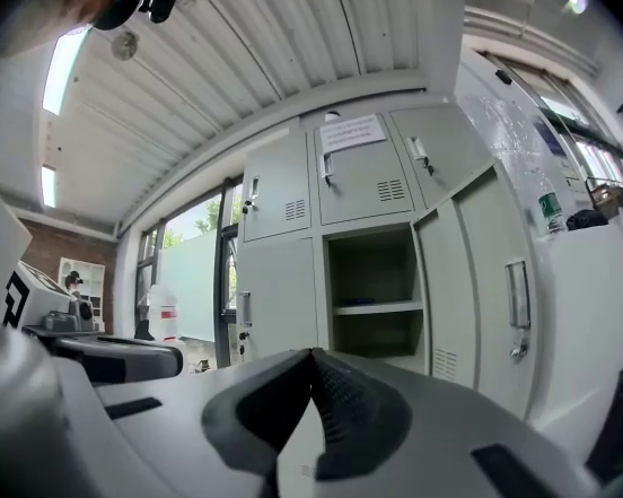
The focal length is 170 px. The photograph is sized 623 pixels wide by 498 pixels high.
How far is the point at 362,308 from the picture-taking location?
413mm

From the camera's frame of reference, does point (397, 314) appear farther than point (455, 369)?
Yes

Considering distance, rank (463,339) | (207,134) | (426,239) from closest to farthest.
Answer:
(463,339) < (426,239) < (207,134)

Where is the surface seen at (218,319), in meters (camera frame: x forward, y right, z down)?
(1.401, -0.877, 0.642)

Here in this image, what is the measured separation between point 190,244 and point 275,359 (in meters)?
2.371

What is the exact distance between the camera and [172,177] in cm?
176.1

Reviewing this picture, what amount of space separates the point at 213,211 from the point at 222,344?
1485 millimetres

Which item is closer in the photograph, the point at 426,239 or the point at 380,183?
the point at 426,239

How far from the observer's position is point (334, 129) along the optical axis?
56.8 cm

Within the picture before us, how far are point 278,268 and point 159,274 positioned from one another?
9.087 ft

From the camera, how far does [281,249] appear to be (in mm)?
513

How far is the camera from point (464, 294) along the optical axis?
237mm

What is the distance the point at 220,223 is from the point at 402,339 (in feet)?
5.938

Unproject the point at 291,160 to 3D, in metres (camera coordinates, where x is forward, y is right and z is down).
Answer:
(0.599, -0.073, -0.327)

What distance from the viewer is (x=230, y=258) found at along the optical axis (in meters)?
1.585

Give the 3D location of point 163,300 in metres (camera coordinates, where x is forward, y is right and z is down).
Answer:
(1.105, -1.227, 0.401)

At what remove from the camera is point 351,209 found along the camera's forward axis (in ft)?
1.540

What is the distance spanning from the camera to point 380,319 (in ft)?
2.291

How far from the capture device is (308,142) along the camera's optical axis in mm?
593

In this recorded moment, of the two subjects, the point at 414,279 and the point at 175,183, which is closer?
the point at 414,279

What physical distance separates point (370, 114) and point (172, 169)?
8.233 feet

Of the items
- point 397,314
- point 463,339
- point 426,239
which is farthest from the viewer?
point 397,314

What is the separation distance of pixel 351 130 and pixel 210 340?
202.9 centimetres
